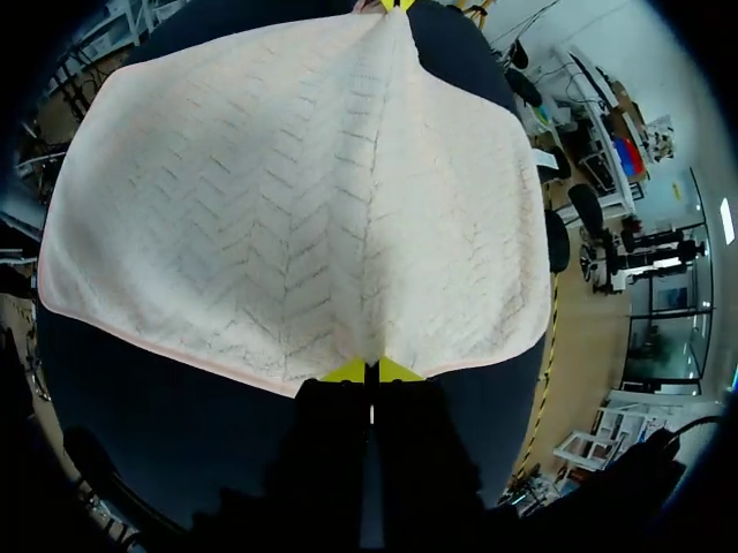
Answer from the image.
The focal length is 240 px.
Q: For this image, determine the depth of the spot at pixel (362, 120). (Unit: cm) Round it. Number only.
A: 16
Q: Is the spot at pixel (536, 453) nearer than 100 cm to the camera or not?
A: no
Q: Which is farther out, the spot at pixel (243, 439) or the spot at pixel (474, 339)?
A: spot at pixel (474, 339)
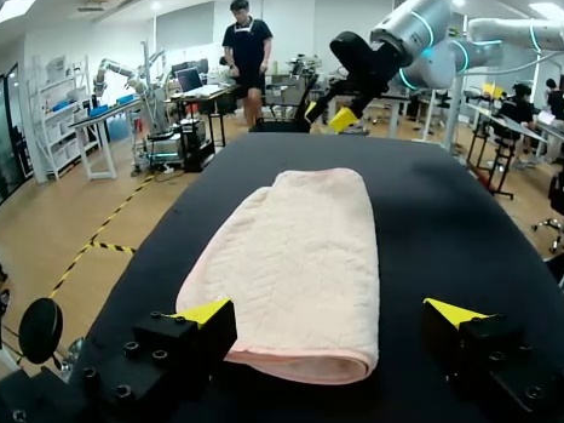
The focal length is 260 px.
Q: For this image, determine the depth of the towel near (297, 257). (Unit: cm) Round it. Number only.
A: 30
Q: Is the spot at pixel (252, 46) nearer than 500 cm to the camera or not?
A: yes
Q: Which is farther out, the spot at pixel (125, 120) or the spot at pixel (138, 182)?
A: spot at pixel (125, 120)
